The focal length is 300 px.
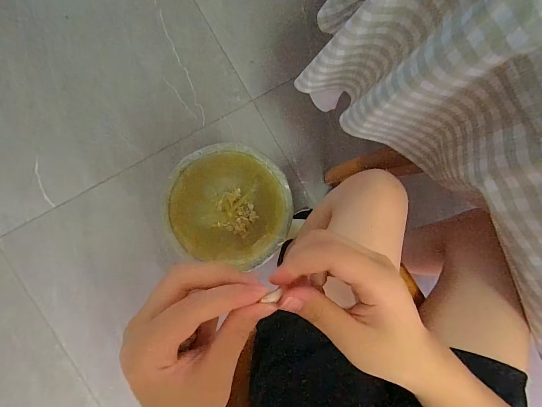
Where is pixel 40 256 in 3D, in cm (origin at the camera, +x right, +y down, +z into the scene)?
(-65.5, 15.0, 84.4)

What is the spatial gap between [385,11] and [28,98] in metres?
0.991

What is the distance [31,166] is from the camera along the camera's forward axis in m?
0.851

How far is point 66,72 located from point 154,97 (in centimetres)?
26.9

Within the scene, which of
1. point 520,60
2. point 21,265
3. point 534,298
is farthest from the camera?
point 21,265

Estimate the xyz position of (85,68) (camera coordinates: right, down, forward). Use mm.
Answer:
(-550, -400, 883)

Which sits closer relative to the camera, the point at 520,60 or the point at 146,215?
the point at 520,60

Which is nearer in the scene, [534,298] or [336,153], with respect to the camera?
[534,298]

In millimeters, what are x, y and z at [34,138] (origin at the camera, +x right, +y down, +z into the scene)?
(-684, -188, 861)

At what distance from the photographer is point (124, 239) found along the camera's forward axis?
87.3 centimetres

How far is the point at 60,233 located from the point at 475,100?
3.278 ft

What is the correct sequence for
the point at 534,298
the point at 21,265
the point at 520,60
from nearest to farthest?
the point at 520,60, the point at 534,298, the point at 21,265

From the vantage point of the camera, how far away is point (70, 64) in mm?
878

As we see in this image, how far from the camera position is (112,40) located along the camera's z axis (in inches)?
34.24

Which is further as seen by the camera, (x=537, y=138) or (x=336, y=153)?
(x=336, y=153)

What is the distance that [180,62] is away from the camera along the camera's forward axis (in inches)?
35.05

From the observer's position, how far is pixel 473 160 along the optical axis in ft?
1.051

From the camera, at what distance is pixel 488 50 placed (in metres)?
0.238

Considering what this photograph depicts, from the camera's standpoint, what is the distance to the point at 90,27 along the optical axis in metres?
0.867

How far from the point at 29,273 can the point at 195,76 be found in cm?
73.7

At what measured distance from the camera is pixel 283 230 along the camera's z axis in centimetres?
64.1

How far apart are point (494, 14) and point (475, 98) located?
0.083 m

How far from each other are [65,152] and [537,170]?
3.383 feet
